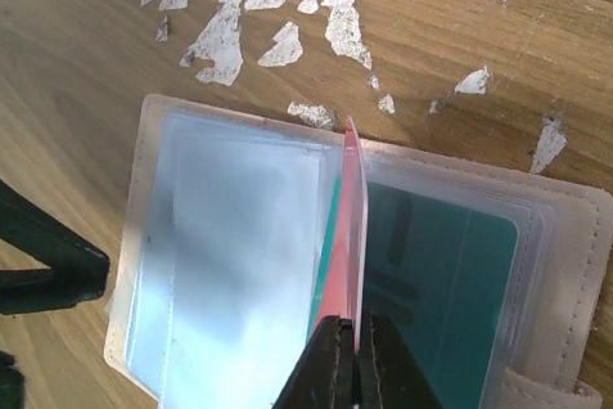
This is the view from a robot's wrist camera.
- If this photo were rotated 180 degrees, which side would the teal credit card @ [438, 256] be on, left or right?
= left
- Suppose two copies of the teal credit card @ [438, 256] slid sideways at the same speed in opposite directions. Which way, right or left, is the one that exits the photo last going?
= left
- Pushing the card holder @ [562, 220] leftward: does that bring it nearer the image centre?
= yes
